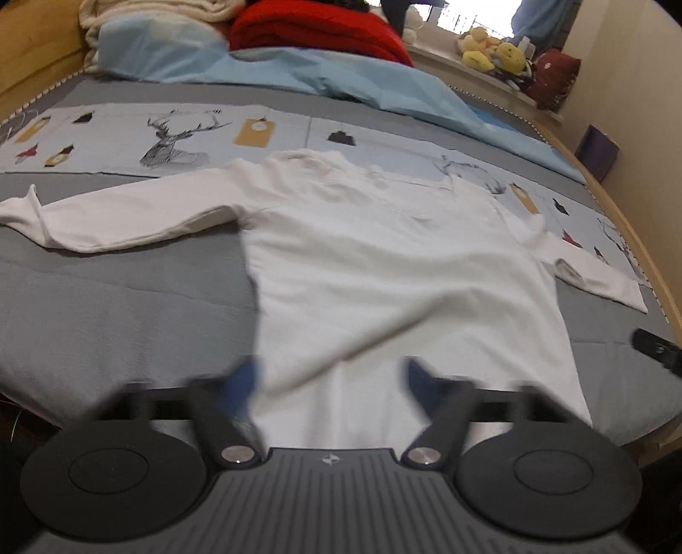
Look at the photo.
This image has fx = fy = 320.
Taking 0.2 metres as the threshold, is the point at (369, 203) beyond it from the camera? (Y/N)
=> Y.
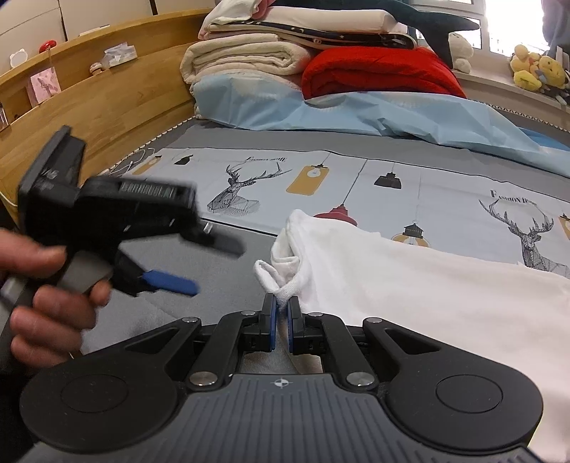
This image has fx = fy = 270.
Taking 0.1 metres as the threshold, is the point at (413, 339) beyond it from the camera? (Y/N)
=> N.
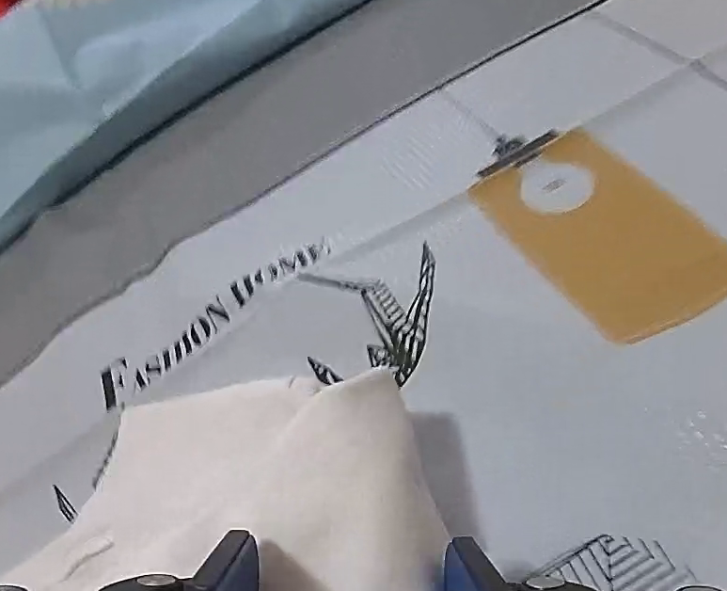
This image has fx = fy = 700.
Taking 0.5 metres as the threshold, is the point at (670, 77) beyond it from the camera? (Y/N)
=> N.
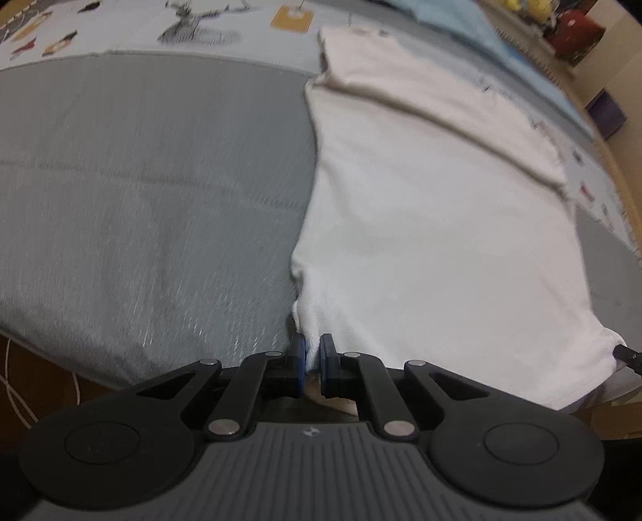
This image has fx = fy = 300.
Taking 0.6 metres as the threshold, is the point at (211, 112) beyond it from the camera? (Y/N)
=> N.
